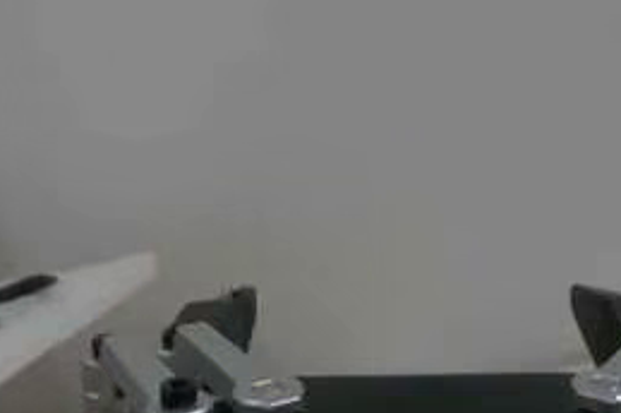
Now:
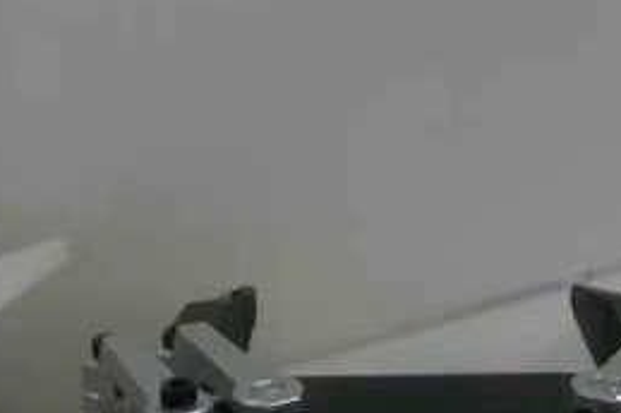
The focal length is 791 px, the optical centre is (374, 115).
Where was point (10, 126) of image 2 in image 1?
[110, 133]
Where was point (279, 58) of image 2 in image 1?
[382, 85]
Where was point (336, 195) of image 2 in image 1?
[430, 230]
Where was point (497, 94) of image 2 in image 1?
[607, 138]
